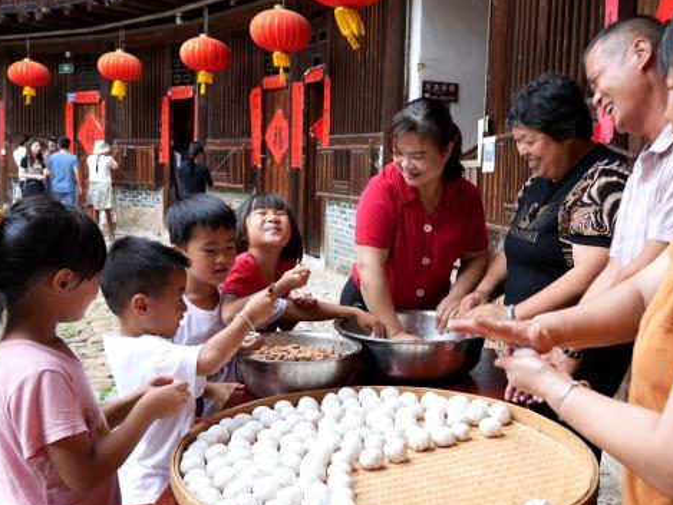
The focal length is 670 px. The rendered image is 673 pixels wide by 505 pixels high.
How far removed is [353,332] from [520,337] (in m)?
0.84

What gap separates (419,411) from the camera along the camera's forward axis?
1.79 meters

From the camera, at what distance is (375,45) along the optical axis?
8.19 meters

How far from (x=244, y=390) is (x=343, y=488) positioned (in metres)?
0.73

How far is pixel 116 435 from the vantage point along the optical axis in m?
1.53

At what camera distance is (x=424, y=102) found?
2.53 m

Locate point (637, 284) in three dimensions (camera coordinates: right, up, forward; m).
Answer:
(0.68, -0.07, 1.48)

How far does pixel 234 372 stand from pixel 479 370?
848mm

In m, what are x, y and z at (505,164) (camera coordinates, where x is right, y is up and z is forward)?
(1.39, 0.72, 5.40)

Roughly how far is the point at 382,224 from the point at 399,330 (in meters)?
0.45

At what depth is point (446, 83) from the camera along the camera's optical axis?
24.0 feet

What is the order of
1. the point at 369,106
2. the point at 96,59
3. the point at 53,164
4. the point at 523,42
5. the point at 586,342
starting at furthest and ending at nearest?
the point at 96,59
the point at 53,164
the point at 369,106
the point at 523,42
the point at 586,342

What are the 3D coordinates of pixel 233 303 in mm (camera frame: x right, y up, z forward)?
(-346, -171, 2296)

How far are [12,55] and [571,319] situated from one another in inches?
670

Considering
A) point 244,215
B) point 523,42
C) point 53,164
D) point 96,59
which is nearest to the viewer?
point 244,215

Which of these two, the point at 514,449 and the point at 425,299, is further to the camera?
the point at 425,299

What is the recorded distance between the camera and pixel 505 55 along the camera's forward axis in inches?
212

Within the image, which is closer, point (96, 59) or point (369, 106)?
point (369, 106)

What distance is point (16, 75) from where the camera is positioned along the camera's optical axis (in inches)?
557

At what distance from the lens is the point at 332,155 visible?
9281 mm

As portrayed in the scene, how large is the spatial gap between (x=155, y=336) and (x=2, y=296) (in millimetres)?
407

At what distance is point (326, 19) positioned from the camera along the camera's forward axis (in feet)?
30.9

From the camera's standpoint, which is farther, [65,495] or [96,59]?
[96,59]
